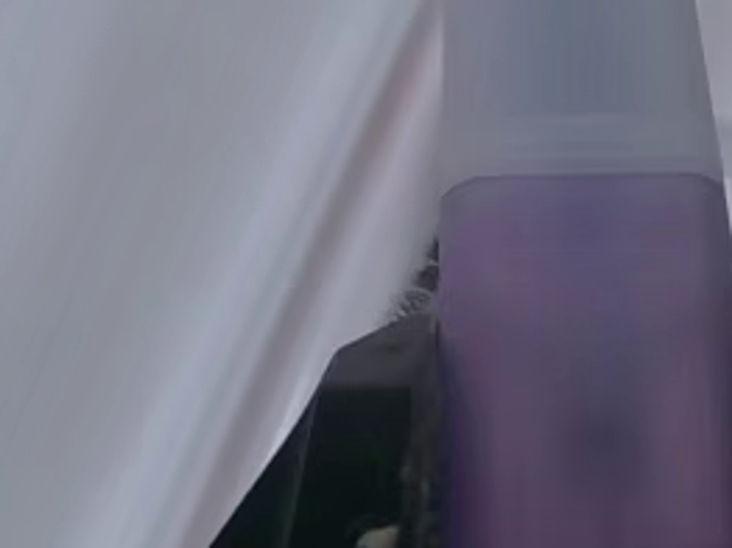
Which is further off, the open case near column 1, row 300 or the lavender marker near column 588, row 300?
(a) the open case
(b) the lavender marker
a

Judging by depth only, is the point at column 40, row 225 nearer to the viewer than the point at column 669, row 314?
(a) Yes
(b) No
b

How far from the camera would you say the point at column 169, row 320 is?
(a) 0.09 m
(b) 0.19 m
b

